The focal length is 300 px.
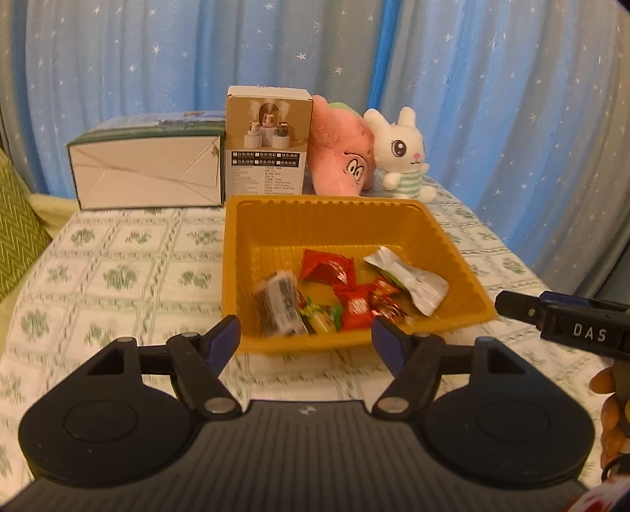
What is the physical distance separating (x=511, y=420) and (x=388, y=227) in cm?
37.8

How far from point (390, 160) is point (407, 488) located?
1.612 ft

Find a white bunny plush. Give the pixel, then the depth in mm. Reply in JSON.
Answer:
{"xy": [401, 153], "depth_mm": 464}

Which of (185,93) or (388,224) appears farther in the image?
(185,93)

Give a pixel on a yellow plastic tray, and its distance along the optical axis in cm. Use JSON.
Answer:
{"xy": [441, 232], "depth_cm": 36.3}

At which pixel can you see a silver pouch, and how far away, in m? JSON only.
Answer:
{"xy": [409, 277], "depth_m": 0.343}

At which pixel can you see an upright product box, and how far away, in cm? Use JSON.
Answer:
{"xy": [267, 144], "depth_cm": 43.6}

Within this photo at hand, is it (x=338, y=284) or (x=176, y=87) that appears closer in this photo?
(x=338, y=284)

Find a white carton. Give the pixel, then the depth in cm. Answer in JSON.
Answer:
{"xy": [148, 172], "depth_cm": 39.8}

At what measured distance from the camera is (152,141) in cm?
37.1

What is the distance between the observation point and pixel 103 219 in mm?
390

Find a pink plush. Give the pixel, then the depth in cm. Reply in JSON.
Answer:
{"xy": [342, 153], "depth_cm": 48.3}

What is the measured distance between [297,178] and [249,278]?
0.763ft

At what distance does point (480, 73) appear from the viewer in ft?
1.920

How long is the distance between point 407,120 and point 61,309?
0.620 meters

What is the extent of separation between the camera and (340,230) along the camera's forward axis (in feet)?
1.306

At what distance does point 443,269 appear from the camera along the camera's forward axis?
0.344 m

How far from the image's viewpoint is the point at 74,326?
0.785 feet

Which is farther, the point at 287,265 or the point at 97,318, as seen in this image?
the point at 287,265

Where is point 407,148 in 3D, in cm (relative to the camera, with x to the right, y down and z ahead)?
(15.9, -18.3, 46.4)

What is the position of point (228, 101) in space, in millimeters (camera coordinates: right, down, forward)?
(-127, -228, 383)

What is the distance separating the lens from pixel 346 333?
0.229 meters

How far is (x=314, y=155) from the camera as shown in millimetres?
492
